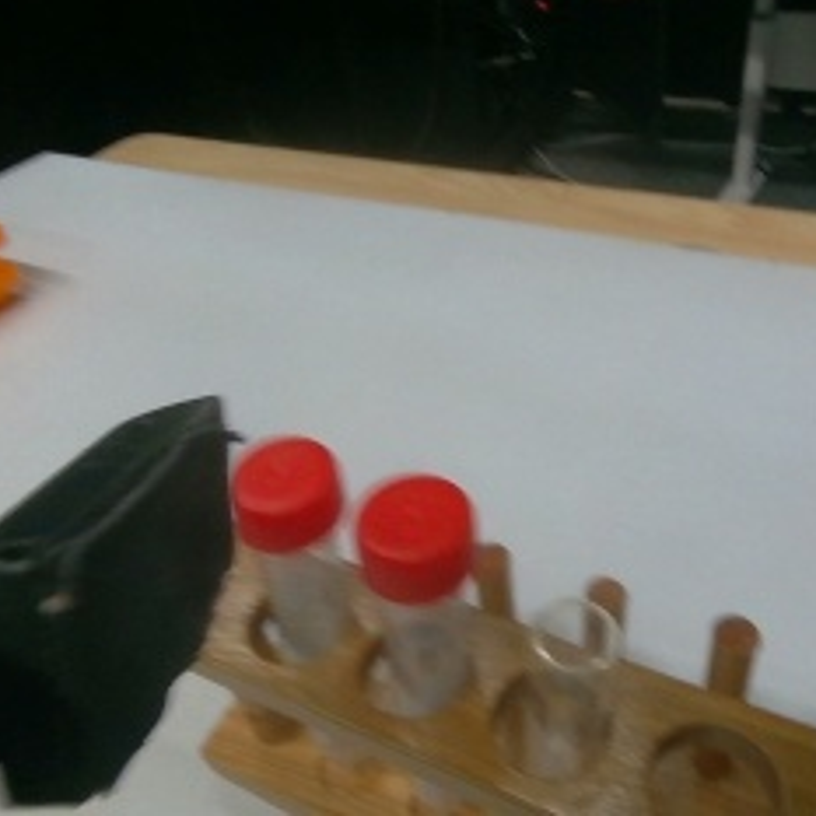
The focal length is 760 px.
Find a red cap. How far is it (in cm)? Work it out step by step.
Pixel: (415, 520)
Endpoints: (415, 478), (415, 600)
Size in pixels = 600 − 478 = 122 px
Physical size ≈ 2.1 cm
Depth = focal length × physical size ÷ size in pixels = 760 × 2.1 ÷ 122 = 13.1 cm
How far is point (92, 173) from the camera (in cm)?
60.4
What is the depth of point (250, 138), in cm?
169.0
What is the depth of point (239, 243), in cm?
48.7
